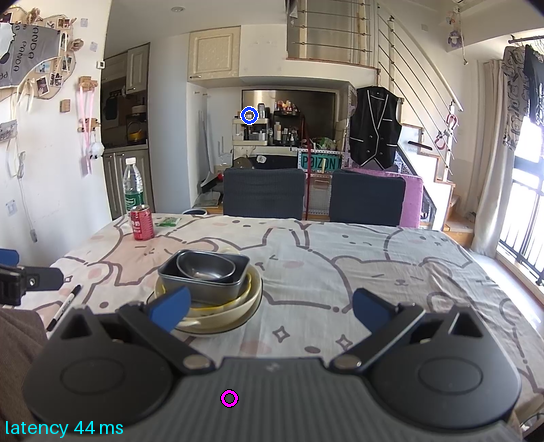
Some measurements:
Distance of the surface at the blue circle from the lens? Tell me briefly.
Somewhere near 2.16 m.
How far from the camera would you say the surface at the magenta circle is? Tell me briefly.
Approximately 0.04 m.
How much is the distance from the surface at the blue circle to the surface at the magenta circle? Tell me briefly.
Approximately 2.40 m.
